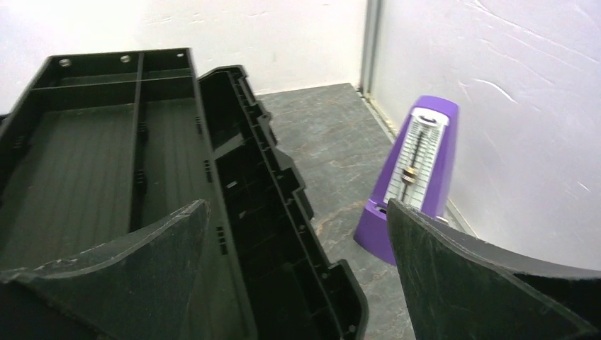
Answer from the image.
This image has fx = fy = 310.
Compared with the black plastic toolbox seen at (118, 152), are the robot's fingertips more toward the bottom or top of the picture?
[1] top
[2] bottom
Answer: 2
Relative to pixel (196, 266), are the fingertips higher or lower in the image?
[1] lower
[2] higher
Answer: 2
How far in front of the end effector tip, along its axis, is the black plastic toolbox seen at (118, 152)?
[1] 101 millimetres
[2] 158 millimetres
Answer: 1
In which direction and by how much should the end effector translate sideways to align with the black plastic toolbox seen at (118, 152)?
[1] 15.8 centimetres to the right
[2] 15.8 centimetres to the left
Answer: 2
